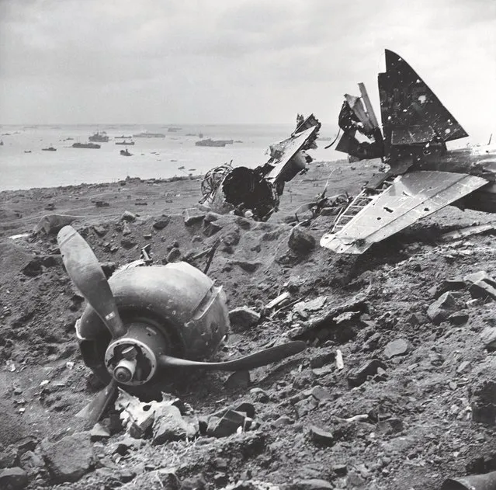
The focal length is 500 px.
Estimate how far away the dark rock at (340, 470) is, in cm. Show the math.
Edge pixels: (331, 469), (347, 469)
Physical span ≈ 11.9 cm
Span in the image = 347 - 331 = 16 px
Distance = focal length × physical span / span in the image = 500 × 11.9 / 16 = 371.9 cm
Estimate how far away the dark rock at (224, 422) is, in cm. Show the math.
Edge pixels: (206, 432), (246, 416)
Physical span ≈ 41.3 cm
Span in the image = √((246 - 206)² + (432 - 416)²) = 43 px
Distance = focal length × physical span / span in the image = 500 × 41.3 / 43 = 480.2 cm
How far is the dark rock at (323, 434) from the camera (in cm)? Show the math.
Edge pixels: (309, 431), (333, 441)
Physical span ≈ 21.8 cm
Span in the image = √((333 - 309)² + (441 - 431)²) = 26 px
Distance = focal length × physical span / span in the image = 500 × 21.8 / 26 = 419.2 cm
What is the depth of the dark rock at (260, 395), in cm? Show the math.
Edge pixels: (250, 395), (269, 395)
Physical span ≈ 21.0 cm
Span in the image = 269 - 250 = 19 px
Distance = focal length × physical span / span in the image = 500 × 21.0 / 19 = 552.6 cm
